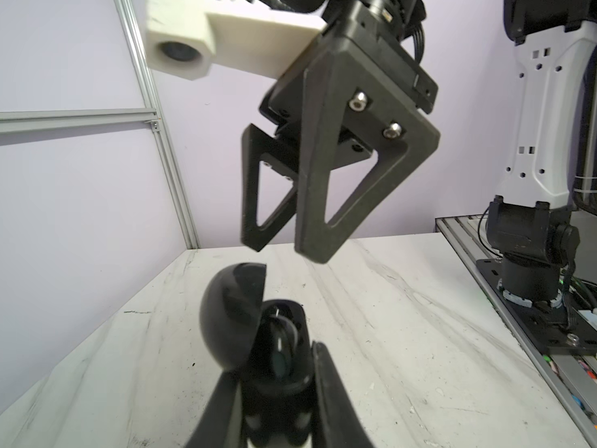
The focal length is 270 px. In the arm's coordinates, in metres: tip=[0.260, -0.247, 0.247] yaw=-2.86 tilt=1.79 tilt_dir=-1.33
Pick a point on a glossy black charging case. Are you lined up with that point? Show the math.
Glossy black charging case: at (231, 315)
Going straight down, the gripper lands at: (282, 359)
Error right in the picture ≈ -0.010 m
Error up in the picture ≈ -0.006 m (as if seen from straight overhead; perspective puts the point's pixel above the landing spot)
Picture right, in the arm's axes = (cos(yaw), sin(yaw)) = (cos(-2.86), sin(-2.86)) = (-0.961, -0.278)
Picture up, in the arm's axes = (-sin(yaw), cos(yaw)) = (0.278, -0.961)
Move = error right · picture right + error up · picture up = -0.010 · (-0.961, -0.278) + (-0.006) · (0.278, -0.961) = (0.008, 0.009) m
Target = tip + move = (0.260, -0.247) + (0.008, 0.009) = (0.268, -0.238) m
Length of the move = √(0.008² + 0.009²) = 0.012 m
Lined up (within 0.02 m)? 0.012 < 0.02, so yes
